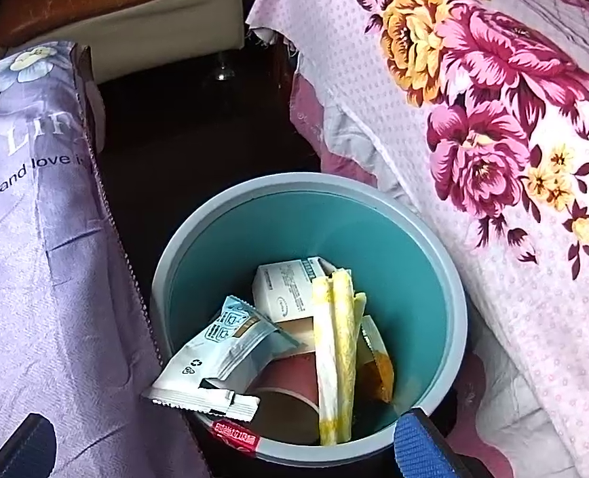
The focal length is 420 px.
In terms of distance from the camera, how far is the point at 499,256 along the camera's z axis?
348 mm

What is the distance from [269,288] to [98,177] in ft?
0.60

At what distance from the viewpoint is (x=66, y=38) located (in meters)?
0.83

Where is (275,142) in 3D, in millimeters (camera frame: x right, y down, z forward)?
(-44, -257, 1086)

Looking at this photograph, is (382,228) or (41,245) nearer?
(41,245)

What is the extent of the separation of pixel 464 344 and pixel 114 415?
0.776ft

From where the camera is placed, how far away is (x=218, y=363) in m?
0.23

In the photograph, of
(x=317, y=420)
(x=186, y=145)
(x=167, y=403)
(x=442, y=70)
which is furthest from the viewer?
(x=186, y=145)

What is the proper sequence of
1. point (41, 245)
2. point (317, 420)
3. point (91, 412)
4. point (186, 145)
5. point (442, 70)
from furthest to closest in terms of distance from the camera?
1. point (186, 145)
2. point (442, 70)
3. point (317, 420)
4. point (41, 245)
5. point (91, 412)

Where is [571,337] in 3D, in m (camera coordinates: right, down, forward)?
(0.222, 0.066, 0.270)

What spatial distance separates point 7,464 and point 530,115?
1.228ft

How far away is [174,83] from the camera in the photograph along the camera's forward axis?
1225mm

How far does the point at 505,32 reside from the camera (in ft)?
1.06

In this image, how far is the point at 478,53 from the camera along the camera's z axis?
0.33 meters

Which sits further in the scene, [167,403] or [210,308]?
[210,308]

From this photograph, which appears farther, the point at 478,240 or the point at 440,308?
the point at 478,240

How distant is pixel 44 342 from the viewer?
0.20 metres

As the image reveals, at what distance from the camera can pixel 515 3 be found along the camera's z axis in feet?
1.32

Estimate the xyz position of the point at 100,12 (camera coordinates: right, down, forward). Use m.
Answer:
(-0.435, -0.573, 0.830)

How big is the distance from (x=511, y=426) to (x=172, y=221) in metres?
0.80

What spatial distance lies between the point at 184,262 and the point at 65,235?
0.10 m

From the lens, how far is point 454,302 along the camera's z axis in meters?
0.30

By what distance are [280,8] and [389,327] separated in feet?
1.69
